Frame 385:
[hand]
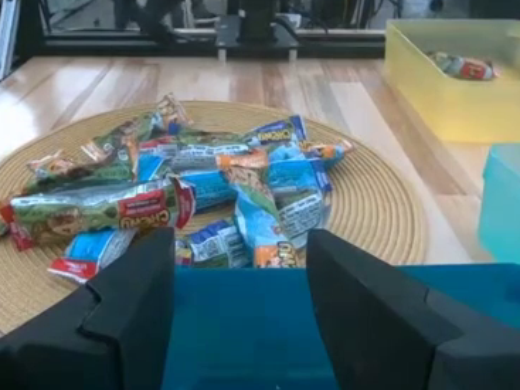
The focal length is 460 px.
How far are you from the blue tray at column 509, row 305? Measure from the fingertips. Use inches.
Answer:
7
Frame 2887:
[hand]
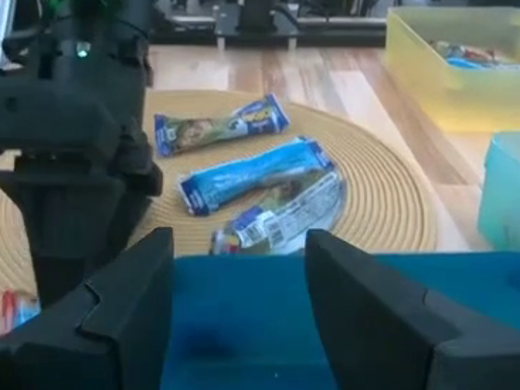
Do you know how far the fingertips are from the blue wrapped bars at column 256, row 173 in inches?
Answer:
10
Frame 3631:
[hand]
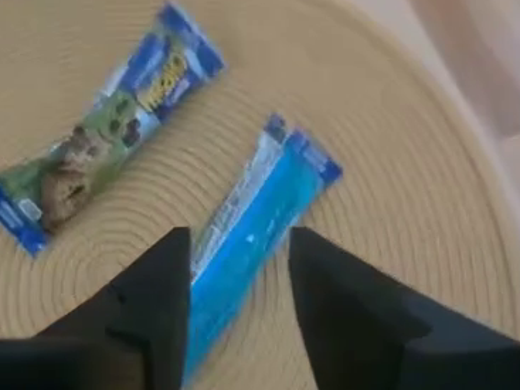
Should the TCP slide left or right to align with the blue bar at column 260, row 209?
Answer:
right
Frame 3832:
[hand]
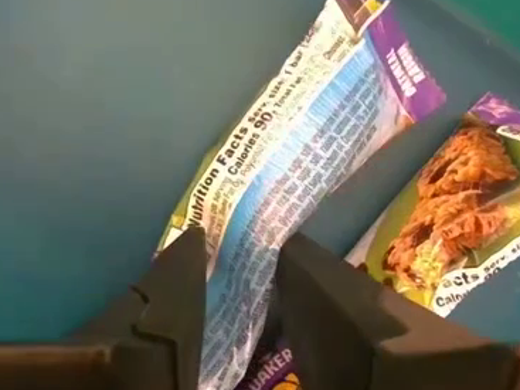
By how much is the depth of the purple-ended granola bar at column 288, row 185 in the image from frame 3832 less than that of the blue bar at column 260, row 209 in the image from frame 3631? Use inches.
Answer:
4
